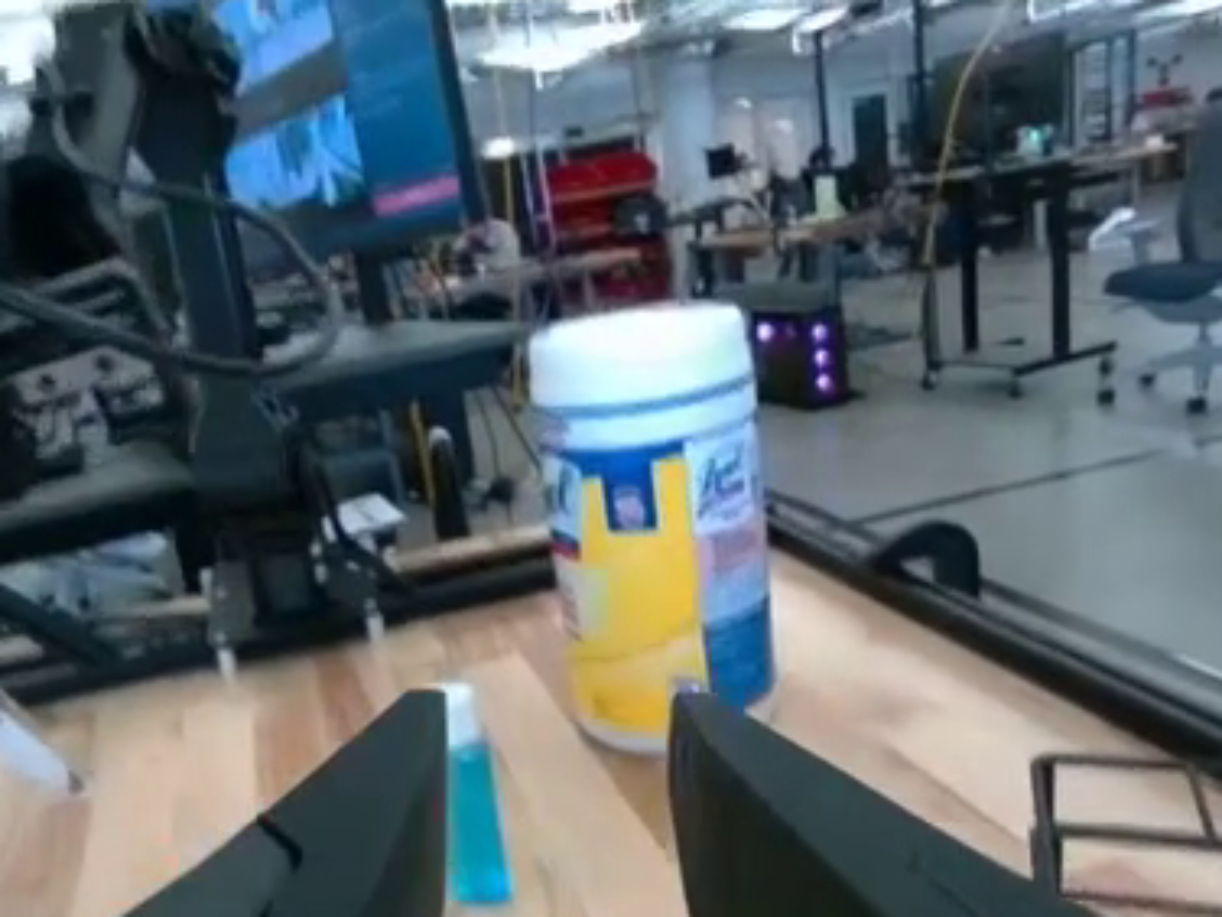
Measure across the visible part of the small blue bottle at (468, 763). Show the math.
Real size ≈ 9.5 cm
Endpoints: (461, 683), (481, 903)
Apparent size = √((481 - 461)² + (903 - 683)²) = 221 px
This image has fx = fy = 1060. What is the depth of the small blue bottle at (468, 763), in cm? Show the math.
Distance from the camera = focal length × real size / apparent size = 1060 × 9.5 / 221 = 45.6 cm
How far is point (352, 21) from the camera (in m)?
1.080
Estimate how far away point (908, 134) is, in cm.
500.5
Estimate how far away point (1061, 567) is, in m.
2.841
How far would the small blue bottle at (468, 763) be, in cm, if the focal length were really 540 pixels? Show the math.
Distance from the camera = focal length × real size / apparent size = 540 × 9.5 / 221 = 23.2 cm
